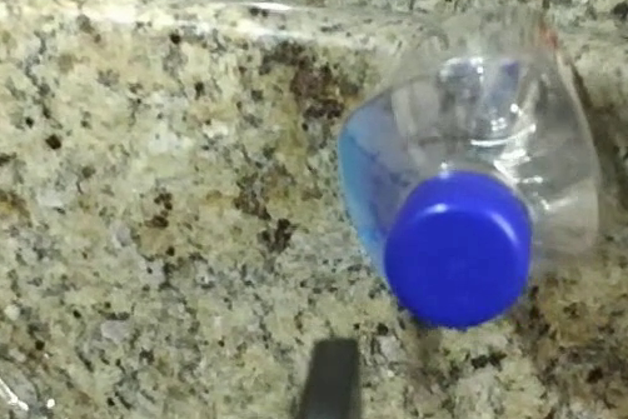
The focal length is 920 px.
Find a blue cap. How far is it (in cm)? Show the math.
Pixel: (457, 253)
Opposite edges: (447, 327), (469, 173)
Size in pixels = √((469 − 447)² + (327 − 173)²) = 156 px
Actual size ≈ 3.2 cm
Depth = focal length × actual size / size in pixels = 920 × 3.2 / 156 = 18.9 cm
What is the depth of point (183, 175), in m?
0.38
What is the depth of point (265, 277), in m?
0.39
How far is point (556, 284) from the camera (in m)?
0.38
